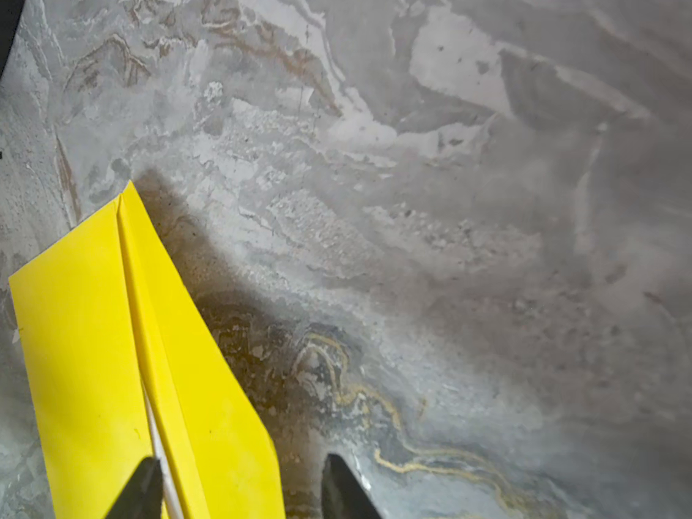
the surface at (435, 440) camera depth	13.5 cm
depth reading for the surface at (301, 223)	14.6 cm
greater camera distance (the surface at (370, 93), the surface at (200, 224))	The surface at (200, 224)
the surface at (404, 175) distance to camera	13.6 cm
